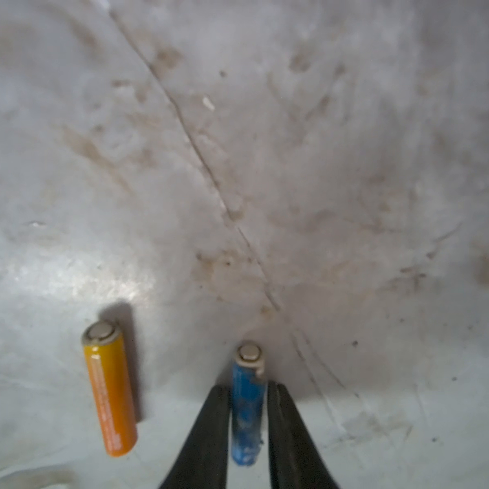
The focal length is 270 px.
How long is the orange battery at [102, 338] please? 0.04 m
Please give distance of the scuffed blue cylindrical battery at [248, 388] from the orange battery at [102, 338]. 0.04 m
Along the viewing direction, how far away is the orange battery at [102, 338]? 0.08 m
